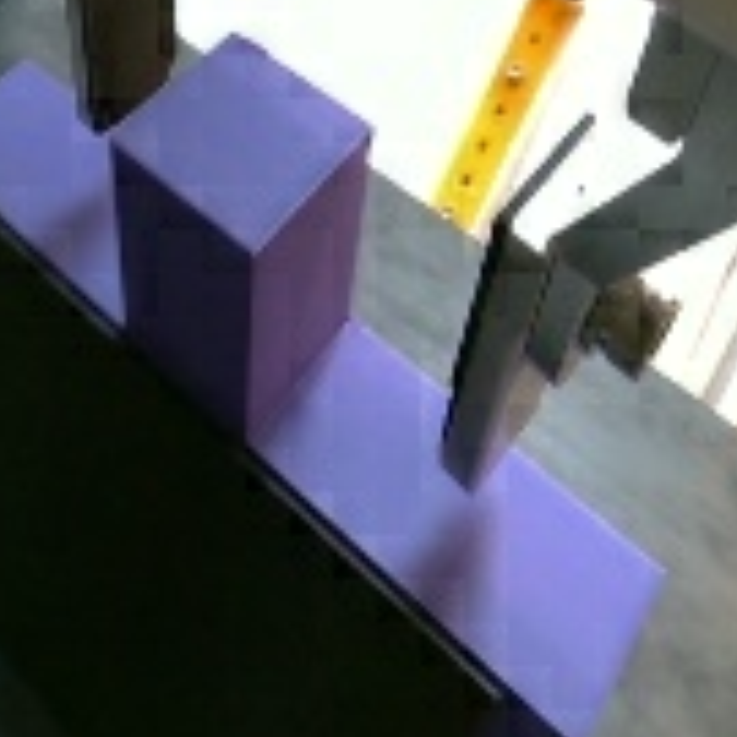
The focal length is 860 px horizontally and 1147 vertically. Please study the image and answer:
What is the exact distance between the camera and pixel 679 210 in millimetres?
97

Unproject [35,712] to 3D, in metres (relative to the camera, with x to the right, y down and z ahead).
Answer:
(-0.058, 0.045, 0.142)

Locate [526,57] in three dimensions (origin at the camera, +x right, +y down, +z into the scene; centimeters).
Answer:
(9.9, -14.9, 57.4)

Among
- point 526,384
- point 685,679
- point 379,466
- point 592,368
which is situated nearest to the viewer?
point 526,384

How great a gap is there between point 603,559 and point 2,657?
10.5cm

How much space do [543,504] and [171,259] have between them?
0.224ft

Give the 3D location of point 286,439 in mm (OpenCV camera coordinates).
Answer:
(-14, 9, 147)

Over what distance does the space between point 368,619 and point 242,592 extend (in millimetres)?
21

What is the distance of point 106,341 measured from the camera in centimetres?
15.0

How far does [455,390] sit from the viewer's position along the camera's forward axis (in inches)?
5.02

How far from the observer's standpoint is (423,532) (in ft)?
0.465

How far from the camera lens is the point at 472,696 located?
0.417ft

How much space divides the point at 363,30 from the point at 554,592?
696mm

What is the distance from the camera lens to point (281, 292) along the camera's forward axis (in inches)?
5.24

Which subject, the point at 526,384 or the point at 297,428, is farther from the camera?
the point at 297,428

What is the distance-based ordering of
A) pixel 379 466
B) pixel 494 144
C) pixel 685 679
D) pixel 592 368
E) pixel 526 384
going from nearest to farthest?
pixel 526 384 → pixel 379 466 → pixel 685 679 → pixel 592 368 → pixel 494 144

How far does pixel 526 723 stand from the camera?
132 mm

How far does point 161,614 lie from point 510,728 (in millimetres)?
58

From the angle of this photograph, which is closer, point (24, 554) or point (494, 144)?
point (24, 554)

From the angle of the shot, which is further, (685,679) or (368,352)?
(685,679)

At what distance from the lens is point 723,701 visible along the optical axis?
0.373 metres

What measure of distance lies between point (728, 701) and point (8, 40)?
48.6cm

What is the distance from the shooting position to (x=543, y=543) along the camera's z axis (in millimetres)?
144
